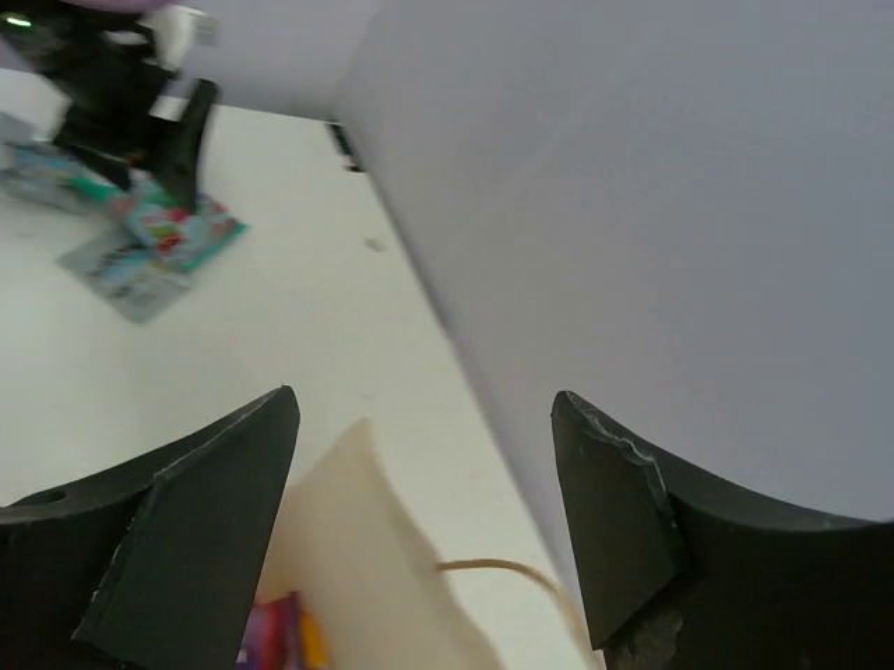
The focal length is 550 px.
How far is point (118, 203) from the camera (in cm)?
61.1
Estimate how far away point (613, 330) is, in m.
0.637
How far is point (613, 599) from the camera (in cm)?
9.8
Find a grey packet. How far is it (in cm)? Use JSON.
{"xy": [113, 264], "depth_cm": 60.2}
